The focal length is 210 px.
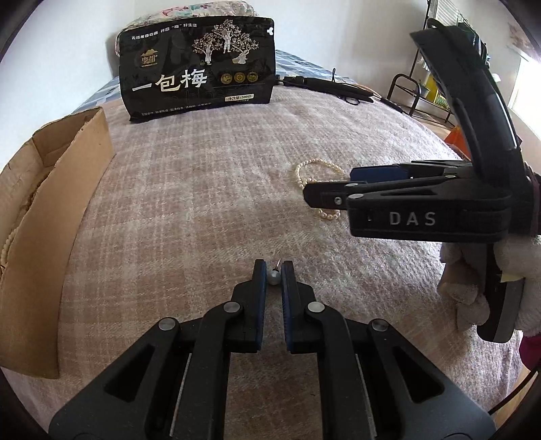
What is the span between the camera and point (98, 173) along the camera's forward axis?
0.511 feet

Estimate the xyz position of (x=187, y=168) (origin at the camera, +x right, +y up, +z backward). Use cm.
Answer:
(-8.0, 4.3, -18.4)

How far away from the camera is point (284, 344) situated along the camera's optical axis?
98 millimetres

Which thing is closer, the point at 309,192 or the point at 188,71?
the point at 309,192

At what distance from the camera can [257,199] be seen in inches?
6.48

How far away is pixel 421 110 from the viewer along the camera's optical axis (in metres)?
1.79

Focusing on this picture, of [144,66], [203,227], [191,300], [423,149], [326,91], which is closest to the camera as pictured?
[191,300]

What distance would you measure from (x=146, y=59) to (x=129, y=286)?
0.952 feet

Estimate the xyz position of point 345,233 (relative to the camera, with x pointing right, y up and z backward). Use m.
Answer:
(0.057, -0.015, -0.152)

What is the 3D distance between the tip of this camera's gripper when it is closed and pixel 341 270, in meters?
0.05

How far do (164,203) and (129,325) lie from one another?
98 millimetres

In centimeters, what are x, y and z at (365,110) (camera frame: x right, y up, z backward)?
(19.2, 21.1, -35.8)

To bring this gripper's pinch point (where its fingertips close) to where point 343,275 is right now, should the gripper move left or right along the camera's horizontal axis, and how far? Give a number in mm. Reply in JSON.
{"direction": "right", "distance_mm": 49}

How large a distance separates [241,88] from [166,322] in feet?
1.03

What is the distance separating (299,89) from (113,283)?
1.458 feet

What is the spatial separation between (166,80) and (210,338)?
0.31m

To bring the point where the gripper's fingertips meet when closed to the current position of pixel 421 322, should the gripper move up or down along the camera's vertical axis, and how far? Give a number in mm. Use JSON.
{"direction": "down", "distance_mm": 44}

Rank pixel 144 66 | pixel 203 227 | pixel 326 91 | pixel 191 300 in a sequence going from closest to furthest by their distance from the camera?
1. pixel 191 300
2. pixel 203 227
3. pixel 144 66
4. pixel 326 91

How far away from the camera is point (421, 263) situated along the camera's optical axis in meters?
0.14

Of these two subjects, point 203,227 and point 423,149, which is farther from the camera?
point 423,149

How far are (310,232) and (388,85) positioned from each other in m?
2.34

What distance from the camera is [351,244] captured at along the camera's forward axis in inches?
5.74

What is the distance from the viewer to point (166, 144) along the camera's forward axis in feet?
0.68

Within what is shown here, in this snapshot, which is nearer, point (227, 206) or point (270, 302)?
point (270, 302)

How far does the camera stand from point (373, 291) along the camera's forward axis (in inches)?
4.83

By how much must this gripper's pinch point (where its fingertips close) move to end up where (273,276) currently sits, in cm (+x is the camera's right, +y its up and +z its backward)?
(0.2, -0.3, 1.0)

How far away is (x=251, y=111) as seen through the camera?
10.99 inches
